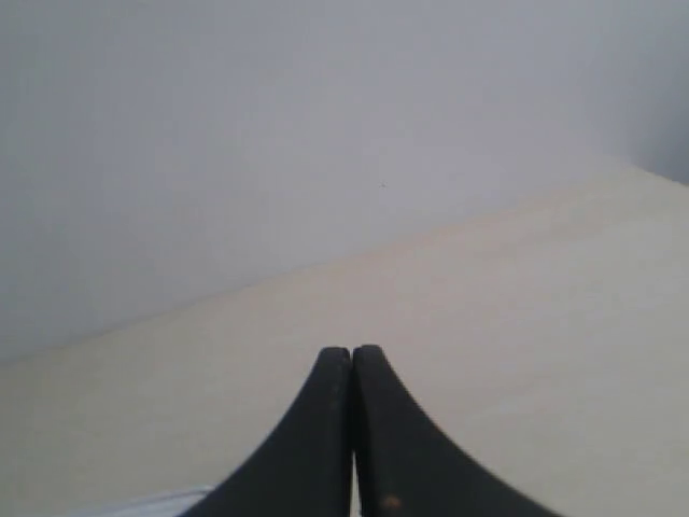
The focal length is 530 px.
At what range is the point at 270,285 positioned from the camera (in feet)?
2.355

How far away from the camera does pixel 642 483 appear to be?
0.319 m

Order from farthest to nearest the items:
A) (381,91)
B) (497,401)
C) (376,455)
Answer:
(381,91)
(497,401)
(376,455)

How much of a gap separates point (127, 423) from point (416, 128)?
1.514 ft

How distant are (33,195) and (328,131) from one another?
362 millimetres

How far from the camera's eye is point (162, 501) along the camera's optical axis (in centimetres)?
34.3

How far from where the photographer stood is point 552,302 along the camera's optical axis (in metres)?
0.508

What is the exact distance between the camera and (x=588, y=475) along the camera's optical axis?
0.334 metres

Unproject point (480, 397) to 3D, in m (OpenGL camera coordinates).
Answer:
(0.109, -0.126, -0.421)

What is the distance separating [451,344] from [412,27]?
1.166ft

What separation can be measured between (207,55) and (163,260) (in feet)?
0.888

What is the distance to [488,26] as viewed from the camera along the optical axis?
2.014 feet

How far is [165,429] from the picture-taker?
0.504m

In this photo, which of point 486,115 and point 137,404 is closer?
point 137,404

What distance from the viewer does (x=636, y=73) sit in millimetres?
667

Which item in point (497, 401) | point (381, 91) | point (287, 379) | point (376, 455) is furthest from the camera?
point (381, 91)

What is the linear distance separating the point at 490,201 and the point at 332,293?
0.254 metres

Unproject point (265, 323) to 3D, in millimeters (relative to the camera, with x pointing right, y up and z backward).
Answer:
(-92, -101, -629)

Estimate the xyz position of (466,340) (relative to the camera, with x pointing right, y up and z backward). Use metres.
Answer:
(0.114, -0.095, -0.493)

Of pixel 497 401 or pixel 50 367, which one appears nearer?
pixel 497 401

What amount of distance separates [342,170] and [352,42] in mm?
154

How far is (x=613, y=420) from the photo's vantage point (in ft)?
1.203

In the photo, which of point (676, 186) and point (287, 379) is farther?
point (676, 186)
